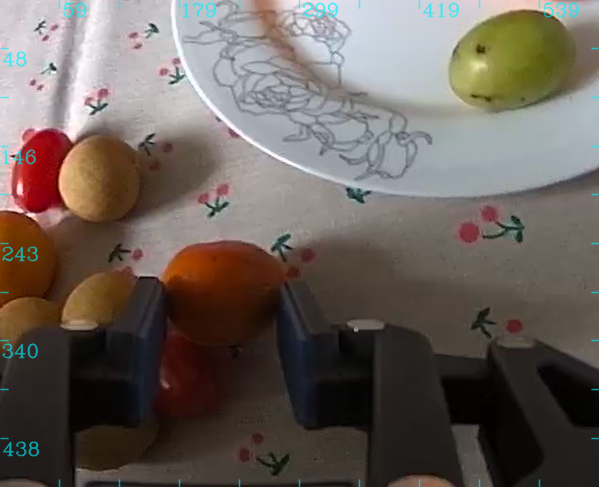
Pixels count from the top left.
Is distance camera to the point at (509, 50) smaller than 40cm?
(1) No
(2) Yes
(2)
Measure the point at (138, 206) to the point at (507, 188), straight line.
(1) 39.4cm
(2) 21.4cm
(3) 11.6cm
(3)
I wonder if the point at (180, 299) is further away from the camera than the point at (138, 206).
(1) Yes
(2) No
(2)
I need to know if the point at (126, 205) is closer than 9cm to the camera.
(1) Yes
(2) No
(2)
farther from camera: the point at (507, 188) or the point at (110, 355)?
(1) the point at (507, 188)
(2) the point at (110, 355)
(1)
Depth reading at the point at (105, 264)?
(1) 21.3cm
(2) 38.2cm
(1)
